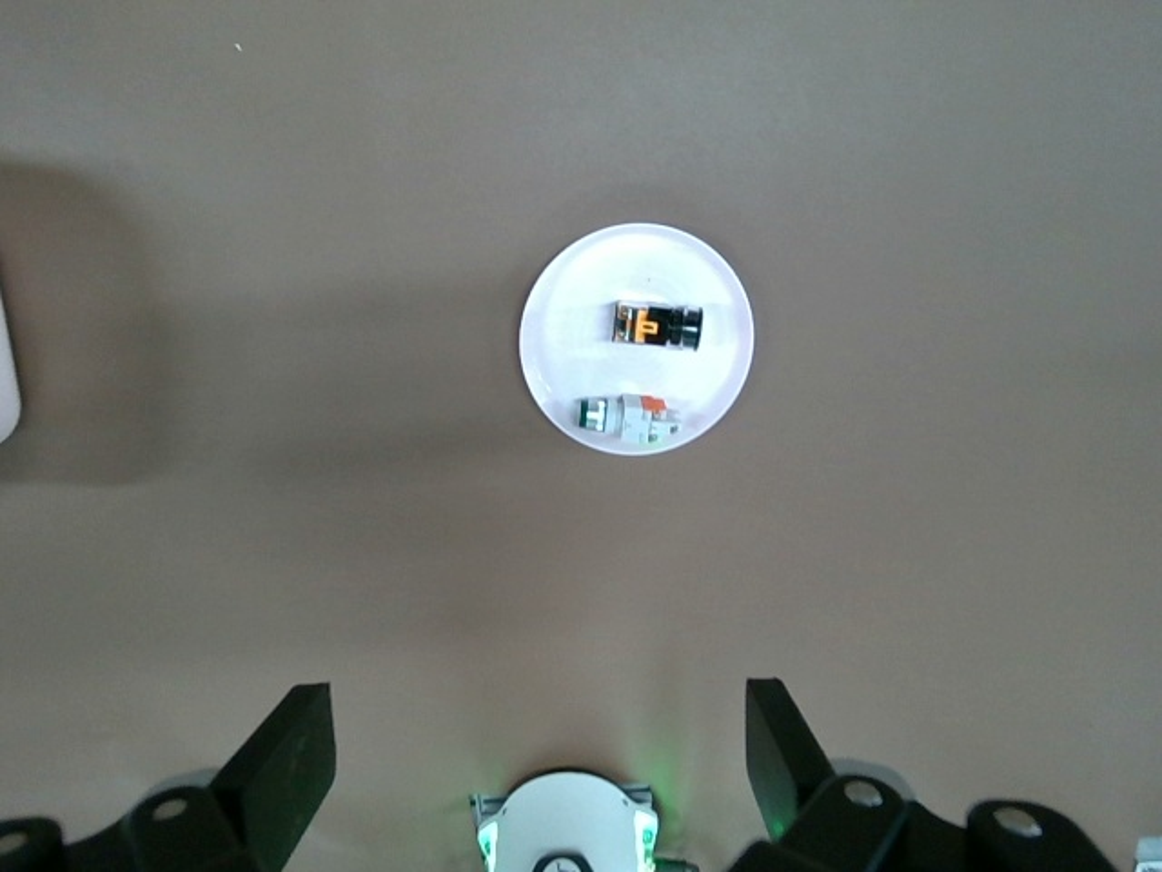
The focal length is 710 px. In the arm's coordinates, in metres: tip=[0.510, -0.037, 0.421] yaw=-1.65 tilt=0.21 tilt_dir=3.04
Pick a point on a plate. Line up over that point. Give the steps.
Plate: pixel (574, 362)
Going straight down, the gripper lands at: (568, 342)
Error right in the picture ≈ 0.005 m
Error up in the picture ≈ -0.017 m
Picture right, in the arm's axes = (cos(yaw), sin(yaw)) = (cos(-1.65), sin(-1.65)) = (-0.079, -0.997)
Picture up, in the arm's axes = (-sin(yaw), cos(yaw)) = (0.997, -0.079)
Move = error right × picture right + error up × picture up = 0.005 × (-0.079, -0.997) + (-0.017) × (0.997, -0.079) = (-0.017, -0.004) m
Goal = tip + move = (0.510, -0.037) + (-0.017, -0.004) = (0.493, -0.041) m
Length of the move = √((-0.017)² + (-0.004)²) = 0.017 m
Already lined up (within 0.02 m)? 0.017 < 0.02, so yes
